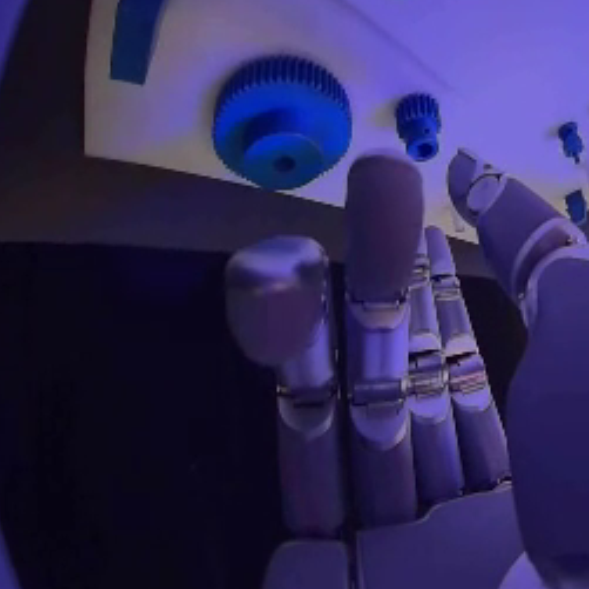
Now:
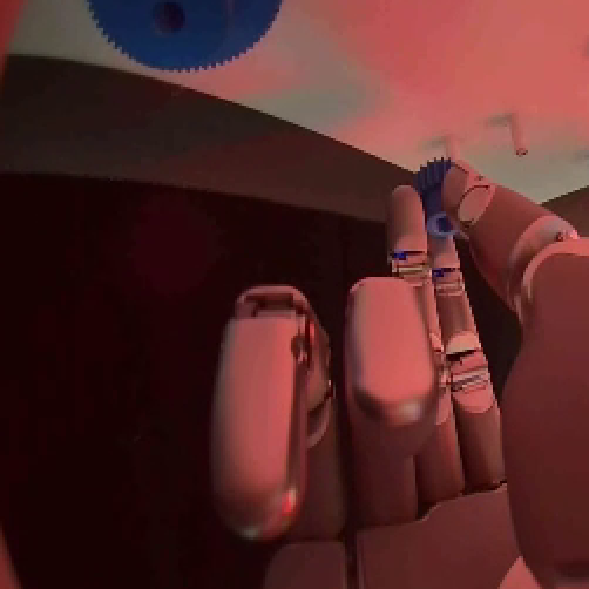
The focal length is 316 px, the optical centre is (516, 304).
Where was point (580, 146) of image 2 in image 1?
[555, 194]
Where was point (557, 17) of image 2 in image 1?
[518, 122]
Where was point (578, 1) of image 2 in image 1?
[531, 110]
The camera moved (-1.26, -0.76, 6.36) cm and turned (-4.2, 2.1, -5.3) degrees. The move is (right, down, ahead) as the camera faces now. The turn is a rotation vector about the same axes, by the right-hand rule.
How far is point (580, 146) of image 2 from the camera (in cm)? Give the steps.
Match in image 1: (555, 194)
Lens distortion: too large to triangulate
Depth by eye ≈ 21.5 cm
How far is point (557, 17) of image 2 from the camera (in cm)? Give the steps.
Match in image 1: (518, 122)
Lens distortion: too large to triangulate
Depth by eye ≈ 10.5 cm
